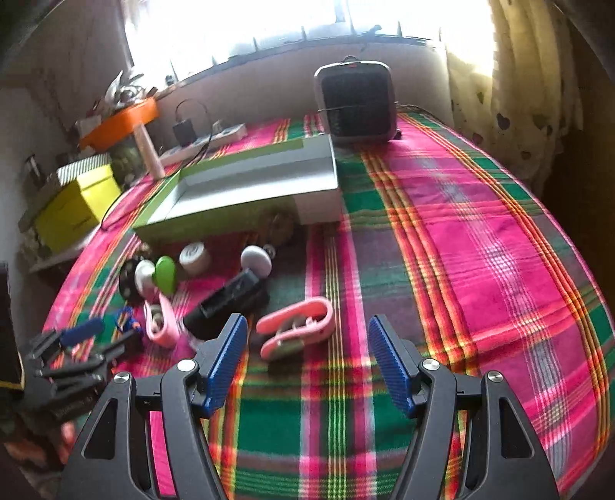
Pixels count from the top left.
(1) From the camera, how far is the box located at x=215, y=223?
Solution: It's about 0.220 m away.
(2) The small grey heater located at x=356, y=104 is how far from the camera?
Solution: The depth is 0.281 m.
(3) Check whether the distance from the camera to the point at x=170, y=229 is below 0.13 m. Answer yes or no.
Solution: no
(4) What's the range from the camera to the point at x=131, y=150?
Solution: 0.501 m.
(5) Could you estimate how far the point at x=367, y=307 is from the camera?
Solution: 0.149 m or so.
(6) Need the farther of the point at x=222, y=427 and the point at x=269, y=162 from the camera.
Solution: That's the point at x=269, y=162.
